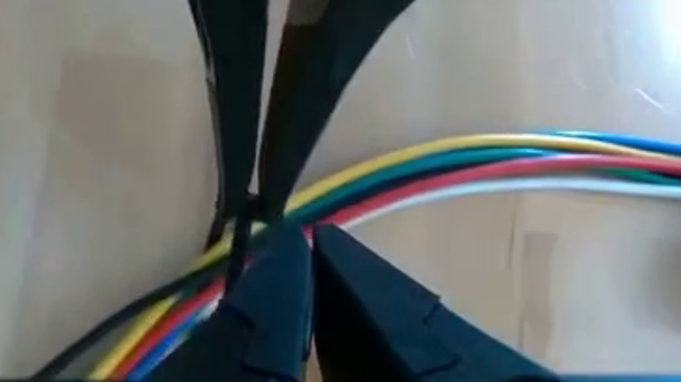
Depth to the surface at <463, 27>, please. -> 0.266 meters
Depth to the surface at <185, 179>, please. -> 0.217 meters
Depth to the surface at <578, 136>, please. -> 0.266 meters
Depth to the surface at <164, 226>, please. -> 0.212 meters
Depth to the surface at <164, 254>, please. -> 0.211 meters
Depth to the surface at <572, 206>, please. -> 0.260 meters
